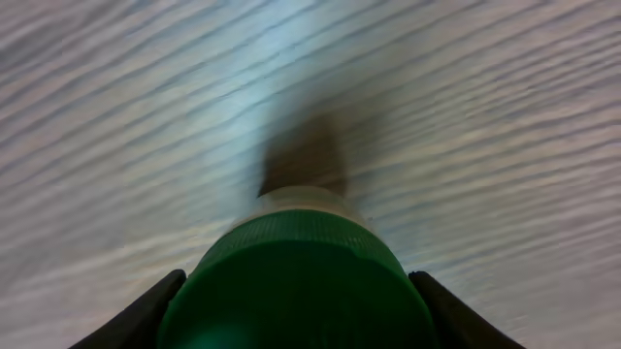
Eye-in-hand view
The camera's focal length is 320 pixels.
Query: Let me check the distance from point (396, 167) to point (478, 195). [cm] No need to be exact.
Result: 5 centimetres.
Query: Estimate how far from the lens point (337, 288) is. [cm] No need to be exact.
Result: 7 centimetres.
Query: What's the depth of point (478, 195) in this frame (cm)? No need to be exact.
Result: 17 centimetres.
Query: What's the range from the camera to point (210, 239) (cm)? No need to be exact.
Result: 18 centimetres.
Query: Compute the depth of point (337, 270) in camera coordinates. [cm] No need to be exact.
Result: 7 centimetres.
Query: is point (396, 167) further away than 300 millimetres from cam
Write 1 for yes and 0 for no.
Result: 0
